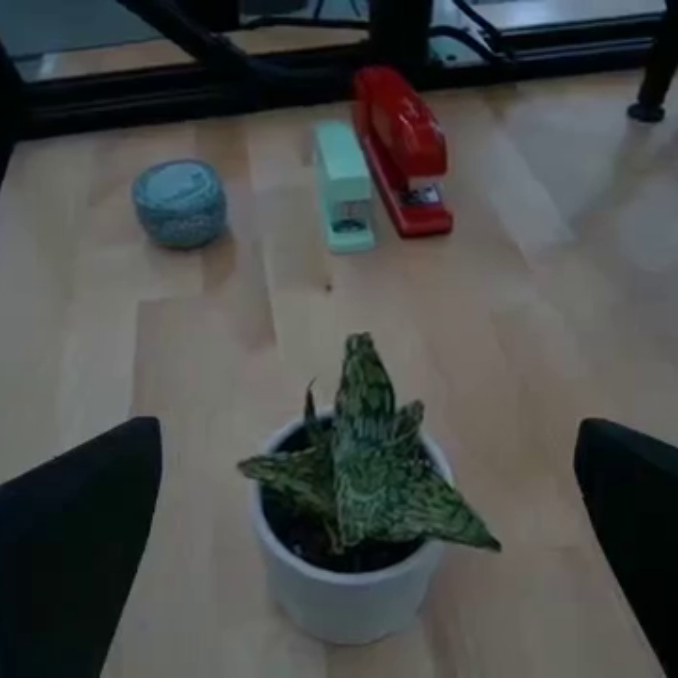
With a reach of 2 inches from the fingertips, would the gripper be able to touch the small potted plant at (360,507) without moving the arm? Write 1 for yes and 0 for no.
0

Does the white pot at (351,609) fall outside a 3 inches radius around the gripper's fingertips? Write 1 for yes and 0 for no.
1

